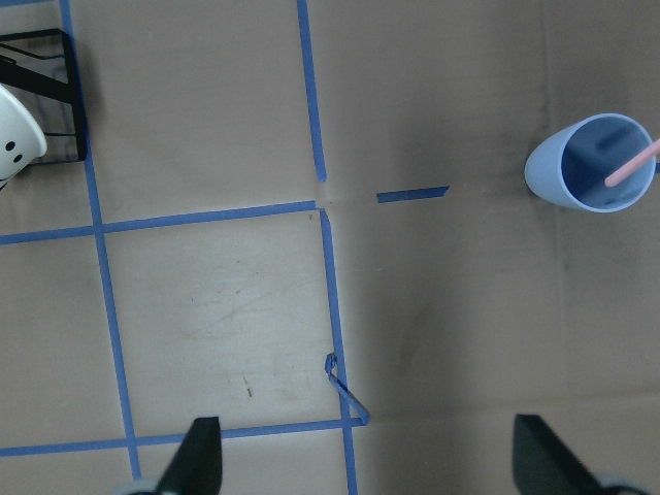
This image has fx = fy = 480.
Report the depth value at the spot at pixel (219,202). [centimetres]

The depth is 49.6 centimetres.

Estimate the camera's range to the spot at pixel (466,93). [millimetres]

It's about 477 millimetres away.

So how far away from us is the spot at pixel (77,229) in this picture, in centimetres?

Roughly 50.2 centimetres from the viewpoint.

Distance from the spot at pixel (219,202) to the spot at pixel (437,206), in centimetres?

They're about 22.6 centimetres apart.

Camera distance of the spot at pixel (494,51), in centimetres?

I'd estimate 47.2 centimetres.

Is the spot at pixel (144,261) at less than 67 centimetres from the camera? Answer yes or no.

Yes

